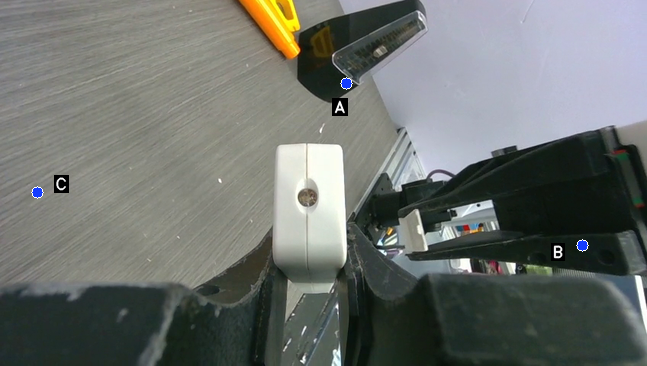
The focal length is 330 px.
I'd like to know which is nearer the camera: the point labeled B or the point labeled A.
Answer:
The point labeled B.
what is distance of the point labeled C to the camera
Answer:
About 0.245 meters.
